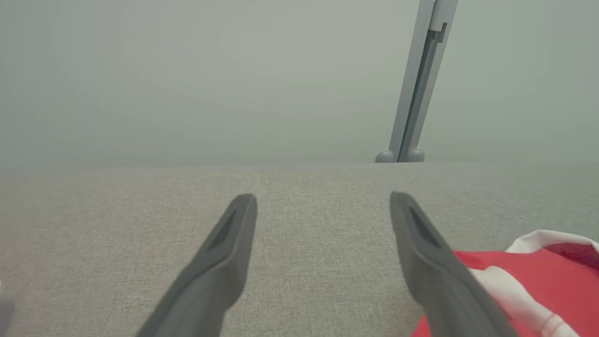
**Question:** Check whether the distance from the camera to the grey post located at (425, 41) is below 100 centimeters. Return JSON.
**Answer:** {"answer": true}

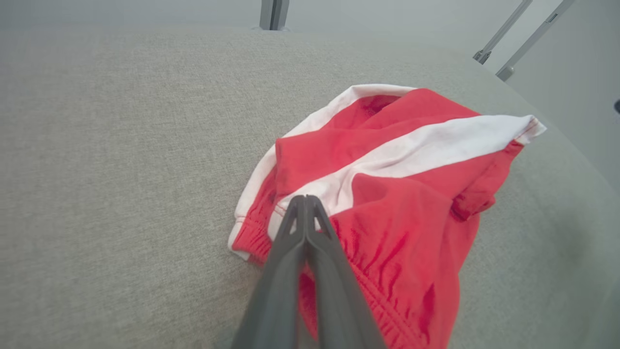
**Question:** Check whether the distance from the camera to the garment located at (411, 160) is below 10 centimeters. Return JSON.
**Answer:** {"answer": false}

